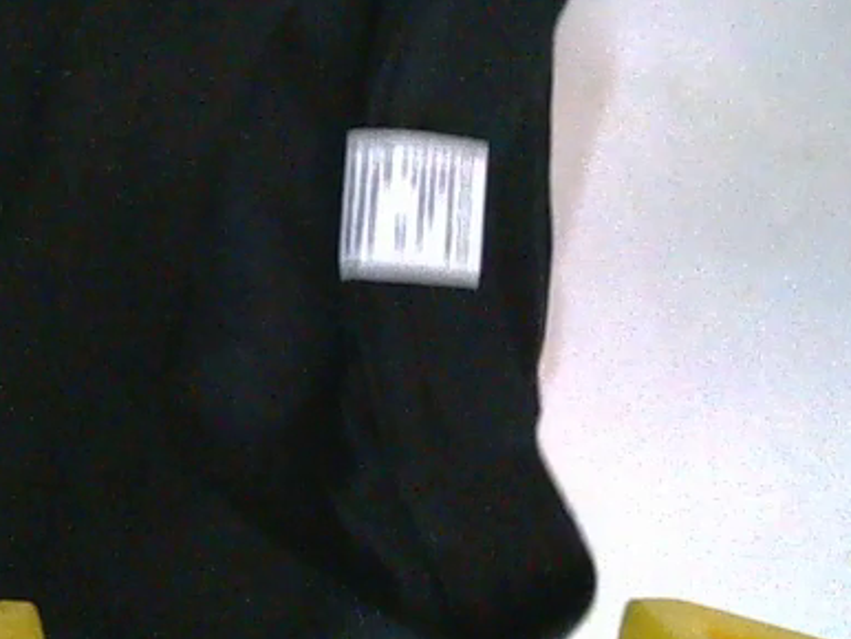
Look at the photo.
Input: Would you mind estimating how wide the small white label is?
[a] 0.2 inches [b] 1.1 inches [c] 2.3 inches [d] 0.5 inches
Output: [b] 1.1 inches
Input: Tell me the distance from the viewpoint to the small white label.
[a] 41.0 inches [b] 12.2 inches [c] 22.4 inches [d] 6.7 inches
Output: [d] 6.7 inches
